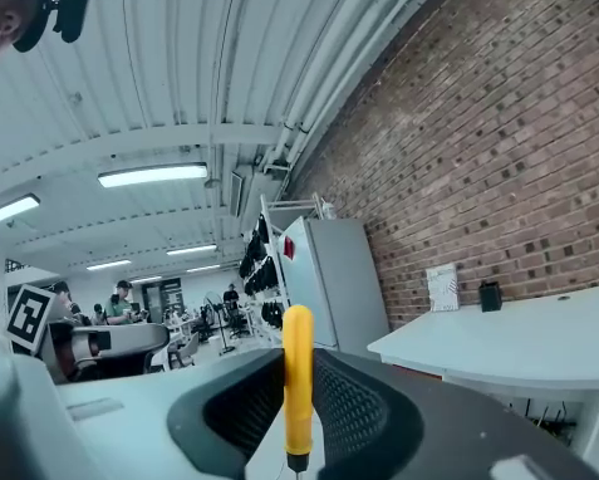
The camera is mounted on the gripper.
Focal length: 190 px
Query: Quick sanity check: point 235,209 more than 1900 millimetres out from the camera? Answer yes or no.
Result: yes
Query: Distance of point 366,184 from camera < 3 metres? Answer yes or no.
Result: yes
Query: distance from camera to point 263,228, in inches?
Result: 68.2 inches
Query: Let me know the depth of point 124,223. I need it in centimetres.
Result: 273.3 centimetres
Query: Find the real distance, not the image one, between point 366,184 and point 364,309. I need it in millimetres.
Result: 960 millimetres
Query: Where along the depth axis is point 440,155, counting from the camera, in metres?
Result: 0.890 metres
